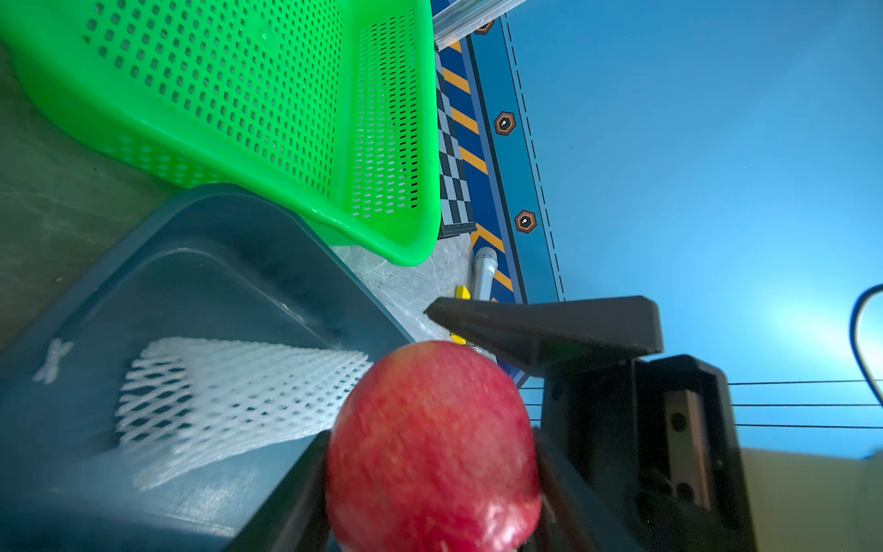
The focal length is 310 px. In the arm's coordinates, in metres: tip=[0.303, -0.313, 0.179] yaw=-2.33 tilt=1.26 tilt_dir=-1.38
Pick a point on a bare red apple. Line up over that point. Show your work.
Bare red apple: pixel (432, 444)
Going straight down, the gripper lands at: (169, 435)
Offset right in the picture ≈ -0.021 m (measured in the arm's xy plane; from this camera angle, the point appears right of the landing spot)
Offset up in the picture ≈ 0.002 m
Picture right, in the arm's axes = (cos(yaw), sin(yaw)) = (cos(-2.33), sin(-2.33)) = (-0.688, -0.725)
Picture up, in the arm's axes = (-sin(yaw), cos(yaw)) = (0.725, -0.688)
Move = offset right × picture right + offset up × picture up = -0.021 × (-0.688, -0.725) + 0.002 × (0.725, -0.688) = (0.016, 0.014) m
Target = tip + move = (0.303, -0.313) + (0.016, 0.014) = (0.319, -0.299) m
Length of the move = √(0.016² + 0.014²) = 0.021 m
Lined up to begin with (within 0.02 m)? 0.021 ≥ 0.02, so no
